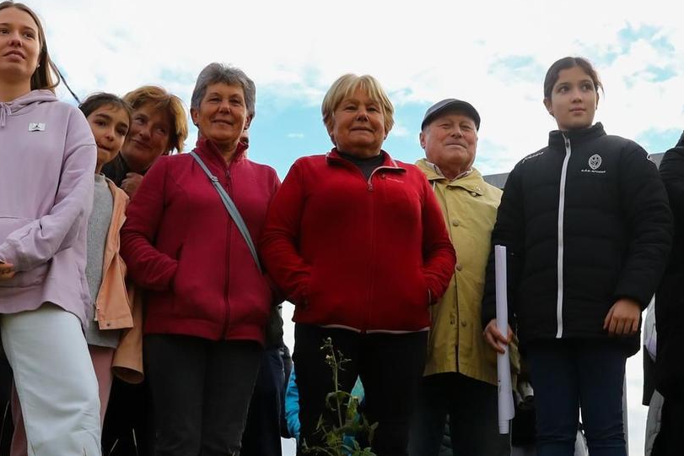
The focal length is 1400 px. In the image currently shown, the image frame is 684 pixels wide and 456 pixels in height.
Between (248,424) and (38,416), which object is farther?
(248,424)

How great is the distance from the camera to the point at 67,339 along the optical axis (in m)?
4.93

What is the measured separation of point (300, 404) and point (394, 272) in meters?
0.64

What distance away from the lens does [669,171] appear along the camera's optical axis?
5798 millimetres

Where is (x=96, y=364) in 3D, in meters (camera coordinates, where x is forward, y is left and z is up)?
(5.63, 0.99, -0.55)

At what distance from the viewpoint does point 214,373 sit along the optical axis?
543cm

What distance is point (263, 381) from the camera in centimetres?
605

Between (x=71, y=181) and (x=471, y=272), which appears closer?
(x=71, y=181)

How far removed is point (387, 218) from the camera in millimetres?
5662

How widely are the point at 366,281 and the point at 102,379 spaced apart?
45.5 inches

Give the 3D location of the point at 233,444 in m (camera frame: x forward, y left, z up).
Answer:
(5.37, 0.42, -0.83)

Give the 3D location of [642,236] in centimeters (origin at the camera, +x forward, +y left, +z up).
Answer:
(555, -119, -4)

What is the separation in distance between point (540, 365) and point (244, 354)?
45.9 inches

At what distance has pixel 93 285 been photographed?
18.7ft

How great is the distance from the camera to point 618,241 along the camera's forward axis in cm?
563

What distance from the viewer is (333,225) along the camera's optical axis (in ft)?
18.5

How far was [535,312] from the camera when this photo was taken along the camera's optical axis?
5525mm

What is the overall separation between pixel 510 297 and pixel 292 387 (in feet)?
4.10

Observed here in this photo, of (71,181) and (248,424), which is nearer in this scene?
(71,181)

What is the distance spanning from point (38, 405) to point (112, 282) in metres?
0.93

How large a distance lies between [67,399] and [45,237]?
1.88 ft
